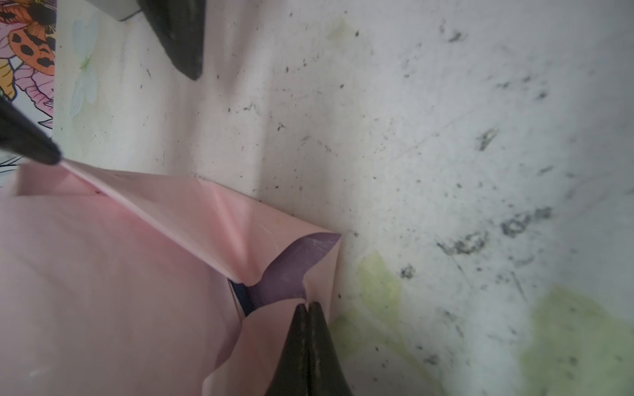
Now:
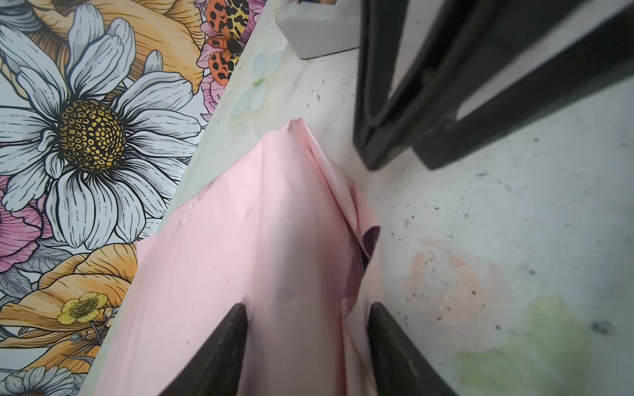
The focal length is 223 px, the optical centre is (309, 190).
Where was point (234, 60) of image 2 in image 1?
[54, 36]
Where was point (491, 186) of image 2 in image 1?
[317, 150]
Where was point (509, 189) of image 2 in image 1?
[330, 150]
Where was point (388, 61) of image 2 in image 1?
moved
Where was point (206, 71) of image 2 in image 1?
[15, 62]
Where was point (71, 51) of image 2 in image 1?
out of view
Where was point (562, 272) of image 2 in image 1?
[377, 228]
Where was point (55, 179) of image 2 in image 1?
out of view
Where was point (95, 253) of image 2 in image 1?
out of view
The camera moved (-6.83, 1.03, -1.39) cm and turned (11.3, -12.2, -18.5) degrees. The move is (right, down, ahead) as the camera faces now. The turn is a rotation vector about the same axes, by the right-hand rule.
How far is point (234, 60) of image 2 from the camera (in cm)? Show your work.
Same point in image 1: (54, 36)
Lens distortion: small, but non-square pixels can throw off triangulation
Estimated depth ≈ 45.1 cm
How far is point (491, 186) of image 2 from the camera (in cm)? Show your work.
Same point in image 1: (317, 150)
Lens distortion: small
With the camera's turn undone = (317, 150) rotated by (-11.3, 12.2, 18.5) degrees = (370, 206)
Parallax in x = 370 - 491 = -121 px
Pixels from centre = 370 - 309 = 61 px
Depth = (focal length · move right - pixels from centre · move ahead) / parallax = (223 · (-6.83) - 61 · (-1.39)) / (-121) = (-1523.09 - (-84.79)) / (-121) = -1438.3 / (-121) = 11.9 cm
